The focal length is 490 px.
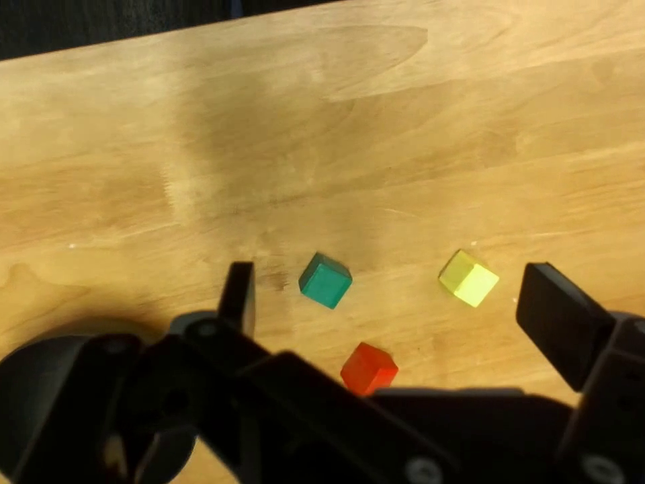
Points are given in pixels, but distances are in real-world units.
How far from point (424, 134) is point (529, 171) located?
0.333 ft

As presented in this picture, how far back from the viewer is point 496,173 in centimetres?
43.3

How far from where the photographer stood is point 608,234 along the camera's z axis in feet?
1.526

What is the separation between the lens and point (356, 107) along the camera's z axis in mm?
400

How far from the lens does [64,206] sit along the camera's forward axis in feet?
1.285

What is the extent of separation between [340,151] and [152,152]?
152mm

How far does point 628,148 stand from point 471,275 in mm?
177

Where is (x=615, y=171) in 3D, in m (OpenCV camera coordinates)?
(0.258, -0.063, 0.447)

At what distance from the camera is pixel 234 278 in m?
0.142

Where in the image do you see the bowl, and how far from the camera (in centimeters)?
(20,403), 41.2 centimeters

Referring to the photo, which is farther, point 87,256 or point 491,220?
point 491,220

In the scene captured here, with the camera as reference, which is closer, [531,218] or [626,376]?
[626,376]

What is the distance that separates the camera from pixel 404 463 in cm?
6.9

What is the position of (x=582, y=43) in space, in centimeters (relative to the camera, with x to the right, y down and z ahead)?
(21.0, -16.1, 41.1)

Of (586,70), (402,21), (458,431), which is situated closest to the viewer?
(458,431)

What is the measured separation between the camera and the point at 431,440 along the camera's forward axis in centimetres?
7.8

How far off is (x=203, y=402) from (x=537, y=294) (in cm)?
10.3

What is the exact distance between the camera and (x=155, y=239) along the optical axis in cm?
40.9
